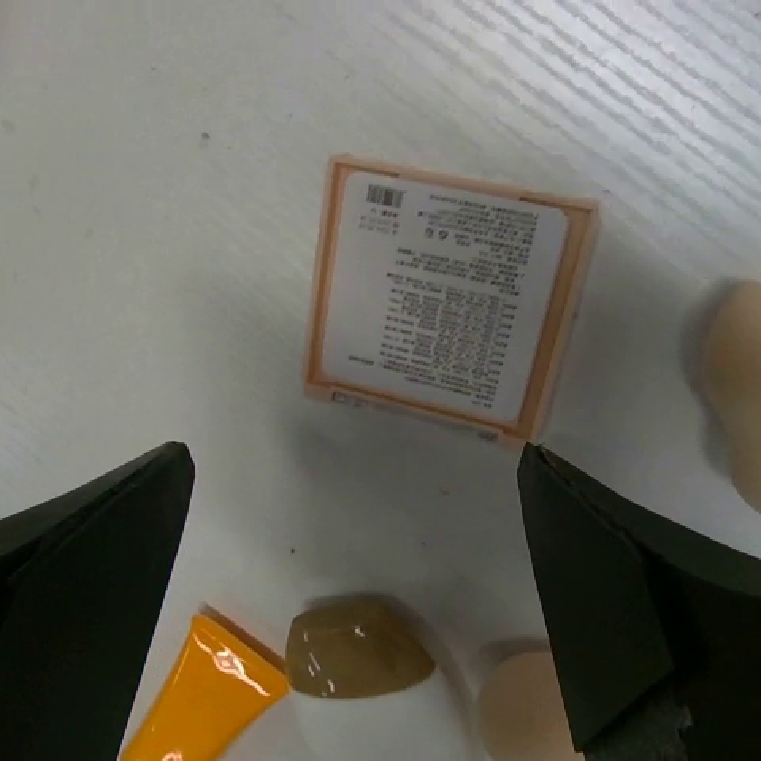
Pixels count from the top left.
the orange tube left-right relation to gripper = left
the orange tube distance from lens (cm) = 23.5
